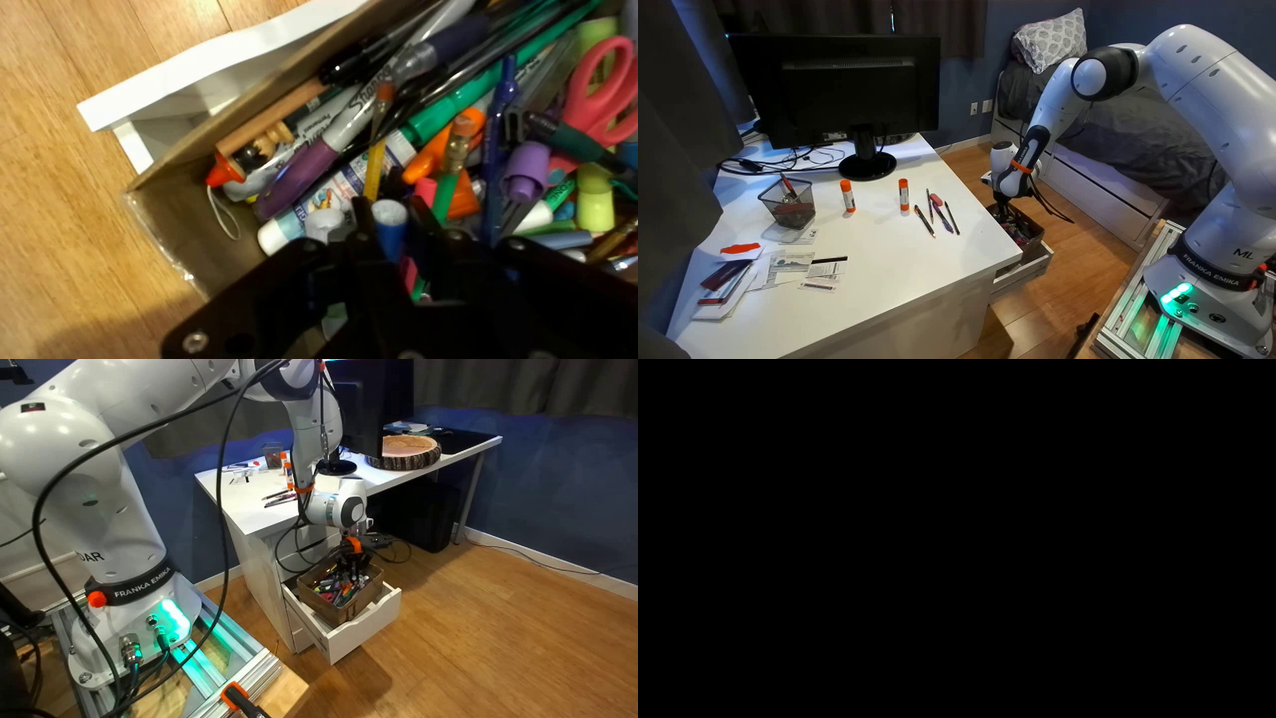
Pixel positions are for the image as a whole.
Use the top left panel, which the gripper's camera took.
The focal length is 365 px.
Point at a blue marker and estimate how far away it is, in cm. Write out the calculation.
Location: (391, 237)
Edges: (387, 198), (400, 259)
Size in pixels = √((400 − 387)² + (259 − 198)²) = 62 px
Real size ≈ 2.7 cm
Distance = focal length × real size / size in pixels = 365 × 2.7 / 62 = 15.9 cm
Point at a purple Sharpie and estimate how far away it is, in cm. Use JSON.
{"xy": [299, 179], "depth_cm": 17.3}
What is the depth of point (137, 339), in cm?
74.8
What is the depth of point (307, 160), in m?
0.17
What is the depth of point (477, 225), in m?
0.20
